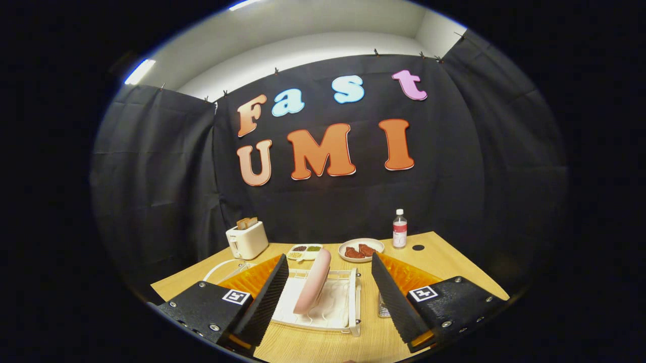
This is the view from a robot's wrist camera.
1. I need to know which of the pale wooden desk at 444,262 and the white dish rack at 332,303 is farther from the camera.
pale wooden desk
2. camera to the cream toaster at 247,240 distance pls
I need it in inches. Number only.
23.5
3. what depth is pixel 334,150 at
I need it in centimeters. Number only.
81.4
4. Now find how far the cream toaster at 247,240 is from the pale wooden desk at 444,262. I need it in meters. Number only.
0.758
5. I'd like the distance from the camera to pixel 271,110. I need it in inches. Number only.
34.5
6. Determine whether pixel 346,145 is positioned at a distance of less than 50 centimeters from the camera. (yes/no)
no
